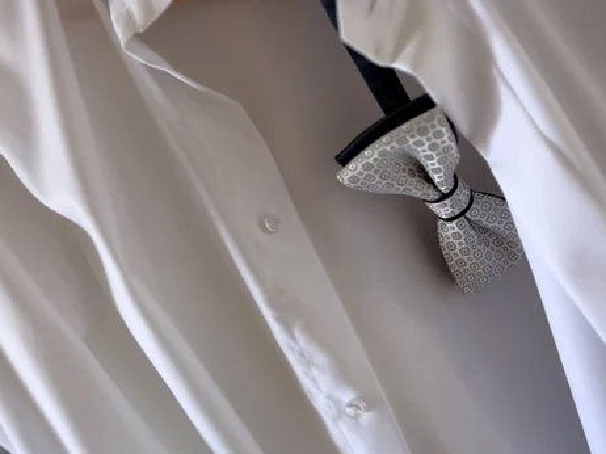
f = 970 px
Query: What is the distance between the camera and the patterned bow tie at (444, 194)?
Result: The patterned bow tie at (444, 194) lies at roughly 58.7 cm from the camera.
